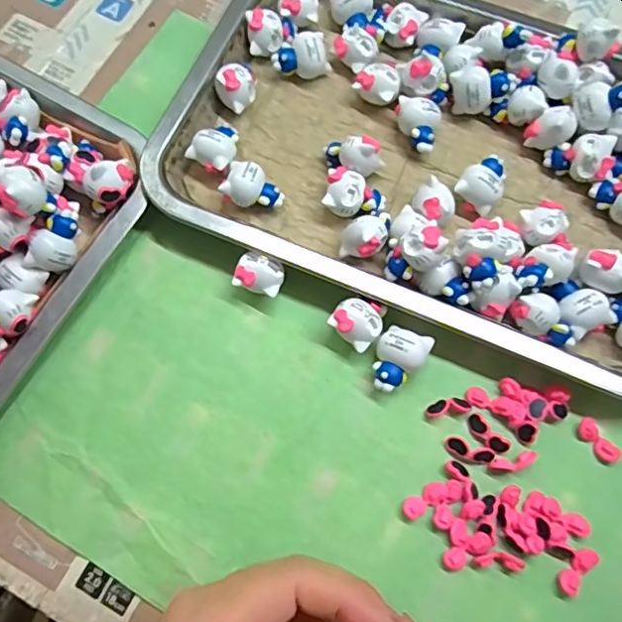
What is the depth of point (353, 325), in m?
0.282
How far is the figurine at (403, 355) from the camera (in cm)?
28.4
